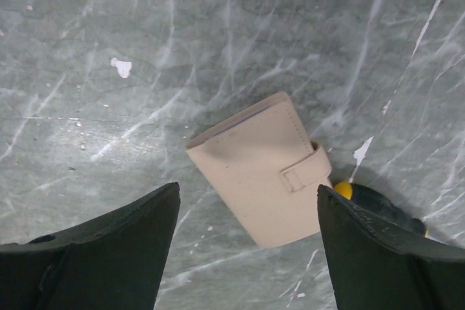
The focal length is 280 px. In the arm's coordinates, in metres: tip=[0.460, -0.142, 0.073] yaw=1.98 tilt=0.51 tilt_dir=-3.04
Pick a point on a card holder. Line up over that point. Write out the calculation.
Card holder: pixel (260, 161)
Going straight down, the gripper lands at: (240, 162)
Gap right in the picture ≈ 0.012 m
Gap up in the picture ≈ 0.001 m
Picture right, in the arm's axes = (cos(yaw), sin(yaw)) = (cos(1.98), sin(1.98)) = (-0.398, 0.917)
Picture up, in the arm's axes = (-sin(yaw), cos(yaw)) = (-0.917, -0.398)
Move = gap right * picture right + gap up * picture up = 0.012 * (-0.398, 0.917) + 0.001 * (-0.917, -0.398) = (-0.006, 0.011) m
Goal = tip + move = (0.460, -0.142) + (-0.006, 0.011) = (0.454, -0.131) m
Distance to move = sqrt((-0.006)^2 + 0.011^2) = 0.013 m
Lined up to begin with (within 0.02 m)? 0.013 < 0.02, so yes
